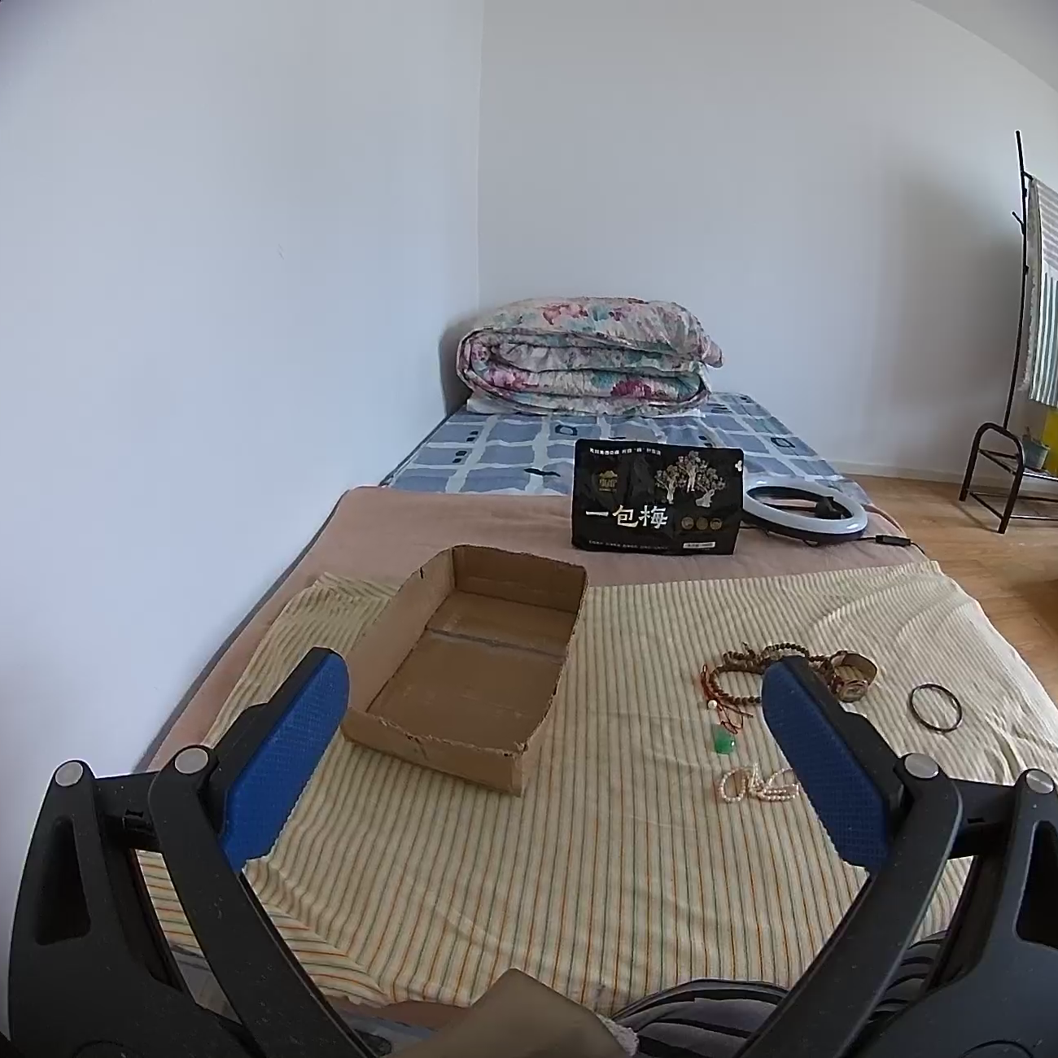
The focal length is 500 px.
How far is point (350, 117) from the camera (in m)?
0.612
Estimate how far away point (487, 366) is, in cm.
134.9
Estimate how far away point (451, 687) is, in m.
0.445
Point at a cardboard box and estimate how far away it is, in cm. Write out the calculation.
Position in the image: (455, 674)
Edges: (369, 627), (557, 683)
Apparent size = √((557 − 369)² + (683 − 627)²) = 196 px
True size ≈ 18.3 cm
Depth = focal length × true size / apparent size = 500 × 18.3 / 196 = 46.7 cm
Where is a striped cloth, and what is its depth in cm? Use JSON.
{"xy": [613, 883], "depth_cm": 27.5}
